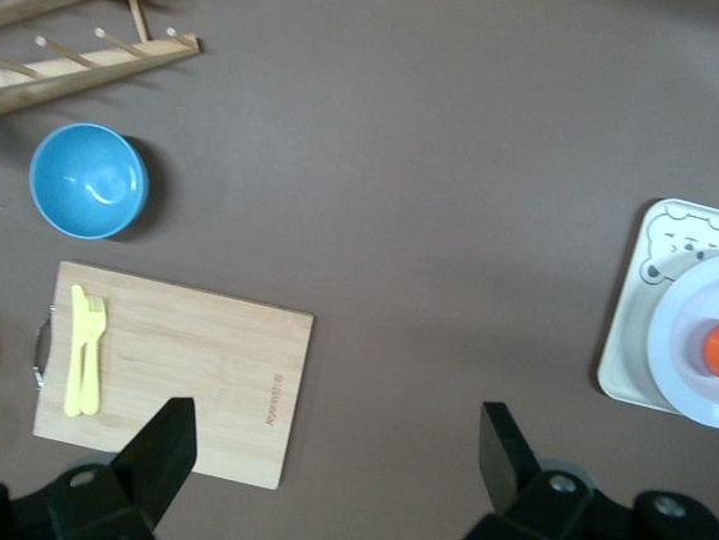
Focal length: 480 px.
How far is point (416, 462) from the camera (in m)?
0.64
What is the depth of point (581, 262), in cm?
61.6
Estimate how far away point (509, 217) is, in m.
0.61
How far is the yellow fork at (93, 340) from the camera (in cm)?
63.1
